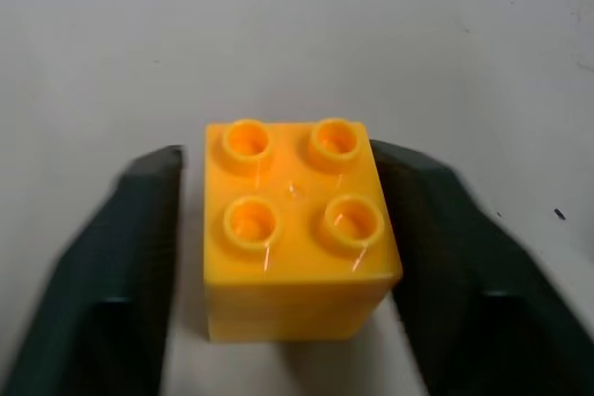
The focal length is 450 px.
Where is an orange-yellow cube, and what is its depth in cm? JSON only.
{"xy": [297, 224], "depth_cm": 7.7}
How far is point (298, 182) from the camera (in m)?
0.082
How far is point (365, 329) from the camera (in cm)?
9.6
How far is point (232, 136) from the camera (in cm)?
8.5
